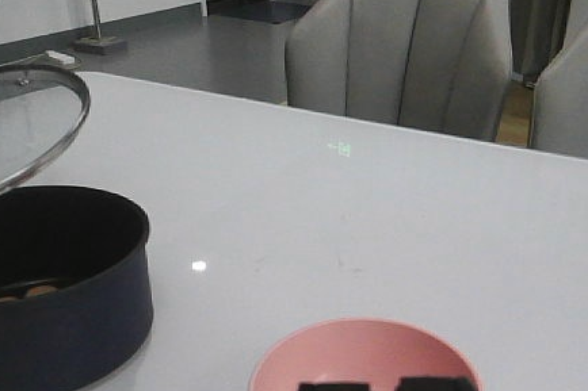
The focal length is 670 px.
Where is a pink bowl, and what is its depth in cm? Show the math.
Position in the image: (374, 352)
Opposite edges: (250, 390), (463, 356)
Apparent size = √((463 − 250)² + (390 − 356)²) = 216 px
Real size ≈ 13.1 cm
Depth = focal length × real size ÷ apparent size = 670 × 13.1 ÷ 216 = 40.6 cm
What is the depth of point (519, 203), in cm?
74.3
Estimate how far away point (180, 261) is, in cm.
60.9
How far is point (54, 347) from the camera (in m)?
0.426
